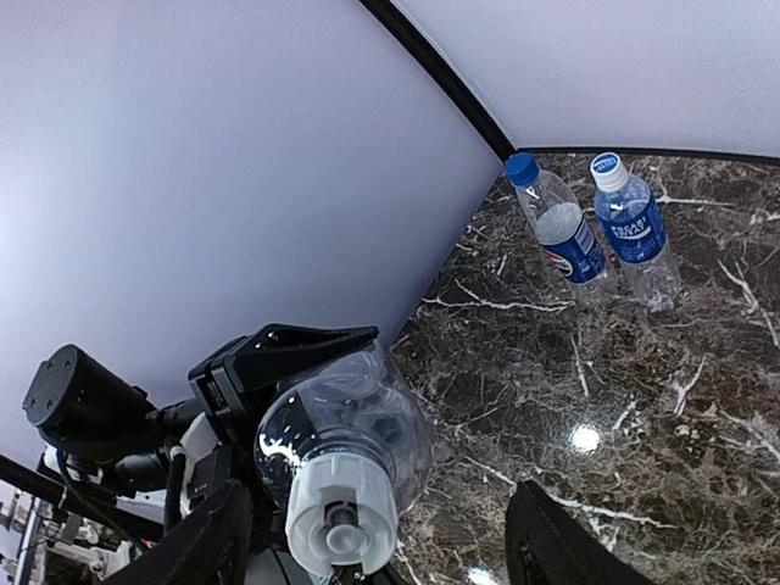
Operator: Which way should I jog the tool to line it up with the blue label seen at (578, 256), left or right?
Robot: right
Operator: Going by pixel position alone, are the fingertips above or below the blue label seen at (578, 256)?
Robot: below
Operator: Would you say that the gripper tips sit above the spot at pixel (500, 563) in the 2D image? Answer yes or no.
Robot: yes
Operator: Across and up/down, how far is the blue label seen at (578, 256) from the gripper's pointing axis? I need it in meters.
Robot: right 0.211 meters; down 0.054 meters
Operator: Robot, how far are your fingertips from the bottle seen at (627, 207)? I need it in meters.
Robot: about 0.349 meters
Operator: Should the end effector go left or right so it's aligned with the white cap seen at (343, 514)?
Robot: left
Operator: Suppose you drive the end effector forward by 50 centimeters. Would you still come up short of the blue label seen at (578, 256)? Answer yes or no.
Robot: no
